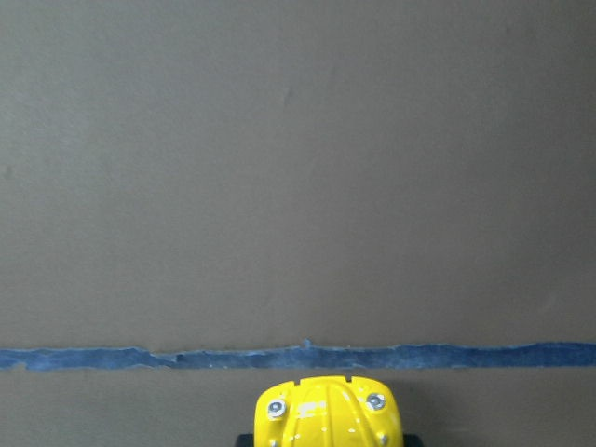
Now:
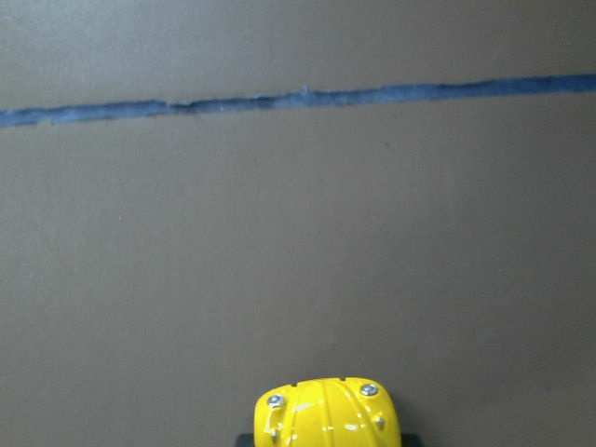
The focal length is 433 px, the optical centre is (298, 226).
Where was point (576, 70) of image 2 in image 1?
out of view
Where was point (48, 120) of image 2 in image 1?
[23, 367]
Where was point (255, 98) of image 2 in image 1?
[250, 355]
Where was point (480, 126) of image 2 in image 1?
[510, 407]
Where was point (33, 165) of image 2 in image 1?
[15, 421]
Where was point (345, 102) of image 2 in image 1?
[353, 366]
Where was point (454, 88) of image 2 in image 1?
[486, 353]
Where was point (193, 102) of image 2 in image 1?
[178, 354]
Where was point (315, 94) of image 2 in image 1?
[319, 351]
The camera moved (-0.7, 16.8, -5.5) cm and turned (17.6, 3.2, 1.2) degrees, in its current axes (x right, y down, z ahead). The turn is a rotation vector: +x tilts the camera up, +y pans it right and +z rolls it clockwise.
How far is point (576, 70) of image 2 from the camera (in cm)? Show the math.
Same point in image 1: out of view, so can't triangulate
Estimated depth ≈ 21.2 cm
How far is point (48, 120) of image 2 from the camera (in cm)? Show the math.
Same point in image 1: (23, 367)
Lens distortion: small
Corrected for the turn = (23, 367) rotated by (-17.6, -3.2, -1.2) degrees = (-61, 555)
Disparity in y = 555 - 120 = 435 px
Pixels from centre = 555 - 226 = 329 px
Depth = (focal length · move down - pixels from centre · move ahead) / disparity = (433 · 16.8 - 329 · (-5.5)) / 435 = (7274.4 - (-1809.5)) / 435 = 9083.9 / 435 = 20.9 cm
